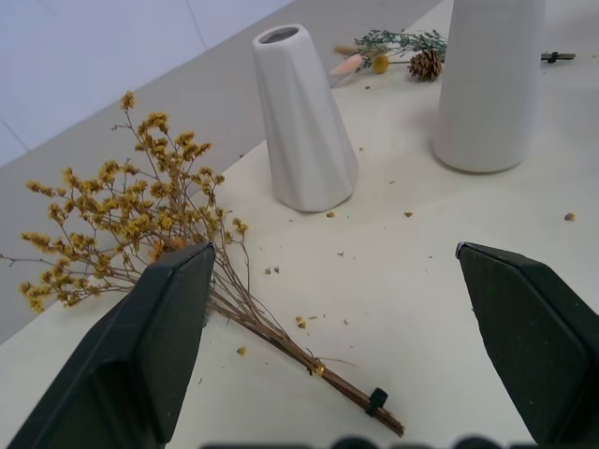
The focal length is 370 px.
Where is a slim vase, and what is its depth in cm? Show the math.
Pixel: (313, 159)
Endpoints: (293, 24), (320, 210)
Span in pixels = √((320 − 293)² + (210 − 24)²) = 188 px
True span ≈ 14.4 cm
Depth = focal length × true span ÷ span in pixels = 370 × 14.4 ÷ 188 = 28.3 cm
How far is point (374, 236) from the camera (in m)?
0.294
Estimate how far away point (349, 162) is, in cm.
32.1
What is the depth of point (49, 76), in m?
0.558
